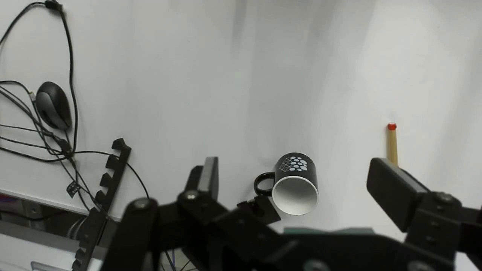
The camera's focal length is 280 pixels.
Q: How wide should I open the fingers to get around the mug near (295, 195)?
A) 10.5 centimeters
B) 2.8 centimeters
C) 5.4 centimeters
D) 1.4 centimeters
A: A)
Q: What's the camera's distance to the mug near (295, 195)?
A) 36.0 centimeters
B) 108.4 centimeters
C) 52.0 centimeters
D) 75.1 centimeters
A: C)
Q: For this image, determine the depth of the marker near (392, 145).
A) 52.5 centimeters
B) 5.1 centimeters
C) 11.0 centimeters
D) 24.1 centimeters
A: A)
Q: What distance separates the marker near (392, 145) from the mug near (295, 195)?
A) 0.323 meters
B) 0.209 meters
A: B)
